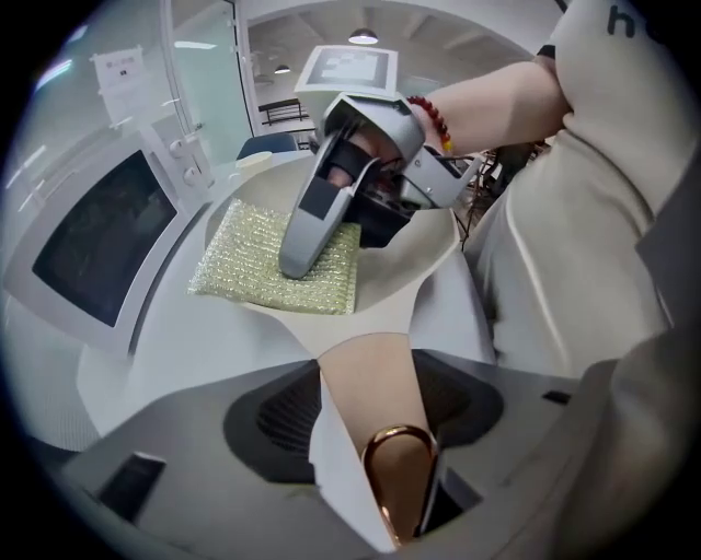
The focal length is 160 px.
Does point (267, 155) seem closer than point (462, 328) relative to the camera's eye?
No

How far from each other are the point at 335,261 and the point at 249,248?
7.5 centimetres

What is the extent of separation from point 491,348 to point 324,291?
216 mm

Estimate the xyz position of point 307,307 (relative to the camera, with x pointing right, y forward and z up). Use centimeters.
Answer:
(-4.2, 12.6, -2.7)

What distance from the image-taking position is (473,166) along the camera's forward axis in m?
0.118

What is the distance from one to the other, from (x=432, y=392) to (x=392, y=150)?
157 mm

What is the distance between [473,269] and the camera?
238 mm

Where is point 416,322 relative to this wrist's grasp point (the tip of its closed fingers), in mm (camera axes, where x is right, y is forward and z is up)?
(61, 80, -5)

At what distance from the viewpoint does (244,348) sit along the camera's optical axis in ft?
0.540

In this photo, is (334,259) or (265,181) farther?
(265,181)

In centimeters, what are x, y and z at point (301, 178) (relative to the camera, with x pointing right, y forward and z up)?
(-10.2, 25.5, 16.8)

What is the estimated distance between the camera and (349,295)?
0.138 m

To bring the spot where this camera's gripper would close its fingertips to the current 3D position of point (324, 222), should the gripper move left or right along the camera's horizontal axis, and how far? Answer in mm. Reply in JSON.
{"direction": "left", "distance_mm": 34}

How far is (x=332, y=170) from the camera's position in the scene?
11.3 cm

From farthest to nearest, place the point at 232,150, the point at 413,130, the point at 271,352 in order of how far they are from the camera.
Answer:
the point at 232,150, the point at 271,352, the point at 413,130

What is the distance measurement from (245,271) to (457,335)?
0.234 metres

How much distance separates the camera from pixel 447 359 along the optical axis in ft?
0.237

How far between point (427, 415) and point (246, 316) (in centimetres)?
21.9

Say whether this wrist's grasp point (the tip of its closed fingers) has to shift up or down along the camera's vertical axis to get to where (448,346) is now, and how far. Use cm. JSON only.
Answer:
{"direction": "down", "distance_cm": 3.2}

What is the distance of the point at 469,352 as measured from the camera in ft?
0.548

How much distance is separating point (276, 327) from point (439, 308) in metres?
0.206

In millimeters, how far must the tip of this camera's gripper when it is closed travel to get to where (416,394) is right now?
43

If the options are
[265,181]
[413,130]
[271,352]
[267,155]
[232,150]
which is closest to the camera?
[413,130]

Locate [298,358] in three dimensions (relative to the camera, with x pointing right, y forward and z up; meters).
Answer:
(-0.068, 0.164, -0.093)

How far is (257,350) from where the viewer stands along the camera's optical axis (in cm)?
16.5

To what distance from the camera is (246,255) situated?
119 millimetres

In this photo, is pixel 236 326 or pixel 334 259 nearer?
pixel 334 259
